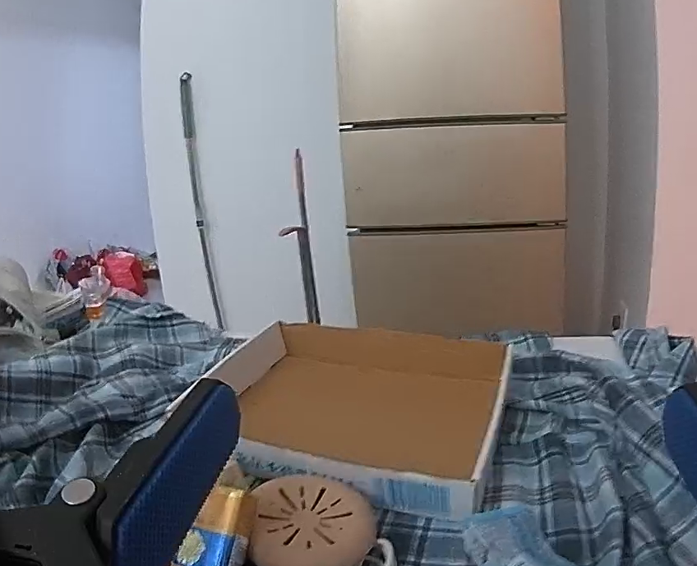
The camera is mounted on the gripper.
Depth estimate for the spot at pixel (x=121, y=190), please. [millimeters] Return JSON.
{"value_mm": 3404}
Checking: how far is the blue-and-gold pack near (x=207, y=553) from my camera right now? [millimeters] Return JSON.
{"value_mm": 232}
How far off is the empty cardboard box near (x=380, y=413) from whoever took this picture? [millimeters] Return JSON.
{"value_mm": 425}
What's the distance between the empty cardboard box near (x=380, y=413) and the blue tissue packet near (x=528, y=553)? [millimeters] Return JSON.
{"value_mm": 210}
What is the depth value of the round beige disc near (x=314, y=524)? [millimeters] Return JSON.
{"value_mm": 272}
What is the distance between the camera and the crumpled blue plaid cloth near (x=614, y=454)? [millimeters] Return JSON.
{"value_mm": 314}
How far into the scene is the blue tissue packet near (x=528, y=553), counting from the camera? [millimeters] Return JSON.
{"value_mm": 227}
